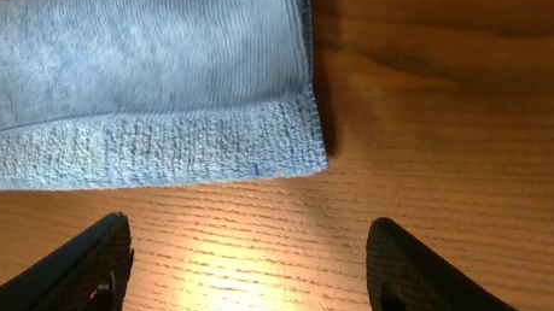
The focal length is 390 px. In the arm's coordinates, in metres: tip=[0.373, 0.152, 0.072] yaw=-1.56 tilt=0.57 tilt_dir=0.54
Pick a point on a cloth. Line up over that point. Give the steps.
Cloth: pixel (115, 77)
Where the gripper would land: (305, 193)
Gap right in the picture ≈ -0.086 m
Gap up in the picture ≈ 0.052 m
Picture right, in the arm's axes = (cos(yaw), sin(yaw)) = (cos(-1.56), sin(-1.56)) = (0.011, -1.000)
Picture up, in the arm's axes = (-sin(yaw), cos(yaw)) = (1.000, 0.011)
Move = gap right × picture right + gap up × picture up = -0.086 × (0.011, -1.000) + 0.052 × (1.000, 0.011) = (0.051, 0.087) m
Target = tip + move = (0.373, 0.152) + (0.051, 0.087) = (0.424, 0.239) m
Distance to move = √(0.051² + 0.087²) = 0.101 m
Lined up before the move (within 0.02 m)? 0.101 ≥ 0.02, so no
